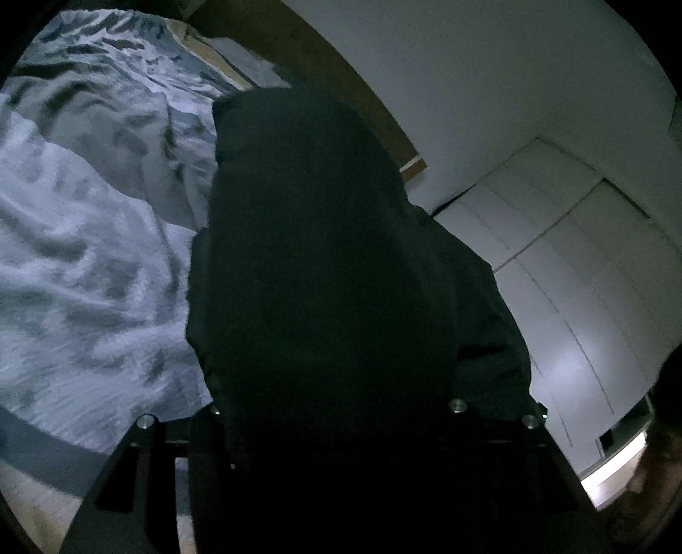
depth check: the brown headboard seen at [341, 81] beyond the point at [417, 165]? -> no
